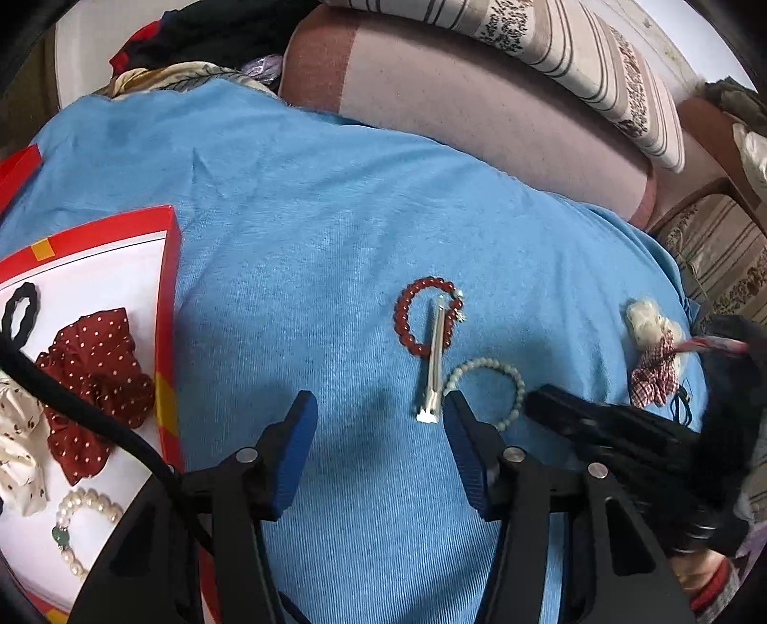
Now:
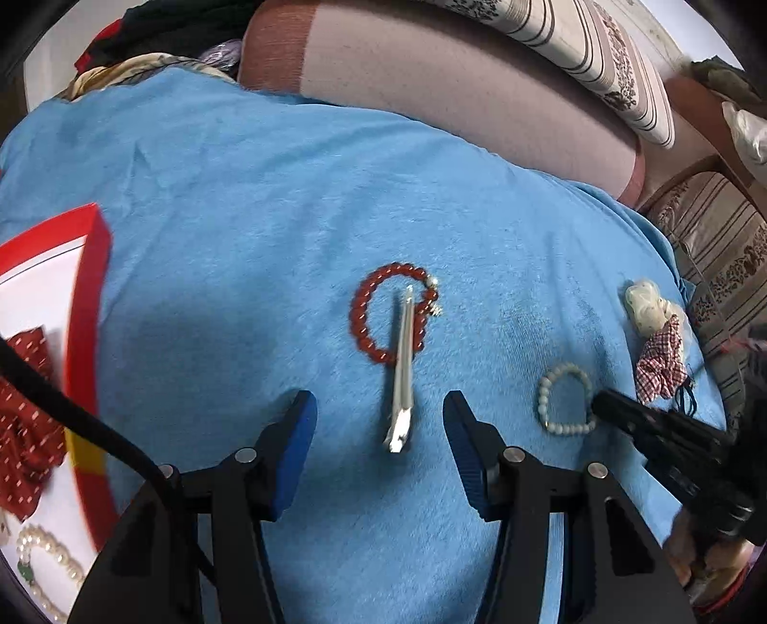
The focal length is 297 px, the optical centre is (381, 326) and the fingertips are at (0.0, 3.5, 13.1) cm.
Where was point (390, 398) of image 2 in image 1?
[424, 382]
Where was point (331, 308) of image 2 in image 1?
[380, 310]
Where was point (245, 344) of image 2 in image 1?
[311, 334]
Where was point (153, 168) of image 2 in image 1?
[214, 177]
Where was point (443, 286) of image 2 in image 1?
[466, 297]
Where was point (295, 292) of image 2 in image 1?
[351, 295]
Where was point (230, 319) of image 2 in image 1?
[298, 314]
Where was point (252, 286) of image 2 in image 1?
[315, 289]
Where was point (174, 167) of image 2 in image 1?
[234, 179]
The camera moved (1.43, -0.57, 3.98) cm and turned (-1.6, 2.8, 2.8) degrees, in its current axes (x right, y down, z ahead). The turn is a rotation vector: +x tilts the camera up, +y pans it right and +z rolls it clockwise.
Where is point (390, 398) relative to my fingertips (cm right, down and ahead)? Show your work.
In image 1: (424, 382)
Lens distortion: small
With the camera's turn undone = (424, 382) rotated by (1.6, -2.8, -2.8) degrees = (412, 371)
Shift in y = 371 - 398 = -27 px
Pixels from centre = 371 - 326 = 45 px
Depth = (focal length × move down - pixels from centre × move ahead) / shift = (297 × (-0.57) - 45 × 3.98) / (-27) = (-169.29 - 179.1) / (-27) = -348.39 / (-27) = 12.9 cm
Right of the camera = (x - centre x) × depth / focal length = (390 - 381) × 12.9 / 297 = 0.4 cm
Down from the camera = (y - centre y) × depth / focal length = (398 - 326) × 12.9 / 297 = 3.1 cm
From the fingertips = (right, down, depth) - fingertips = (0.4, 3.1, 12.9) - (0.0, 3.5, 13.1) = (0.4, -0.4, -0.2) cm
Between the fingers? yes
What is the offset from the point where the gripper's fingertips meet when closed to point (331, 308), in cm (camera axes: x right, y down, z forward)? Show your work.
In image 1: (380, 310)
Lens distortion: small
With the camera's turn undone = (380, 310) rotated by (1.6, -2.8, -2.8) degrees = (364, 302)
Shift in x = 364 - 331 = 33 px
Pixels from centre = 364 - 381 = -17 px
Depth = (focal length × move right - pixels from centre × move ahead) / shift = (297 × 1.43 - (-17) × 3.98) / 33 = (424.71 - (-67.66)) / 33 = 492.37 / 33 = 14.9 cm
Right of the camera = (x - centre x) × depth / focal length = (331 - 381) × 14.9 / 297 = -2.5 cm
Down from the camera = (y - centre y) × depth / focal length = (308 - 326) × 14.9 / 297 = -0.9 cm
From the fingertips = (right, down, depth) - fingertips = (-2.5, -0.9, 14.9) - (0.0, 3.5, 13.1) = (-2.5, -4.4, 1.8) cm
Between the fingers? no
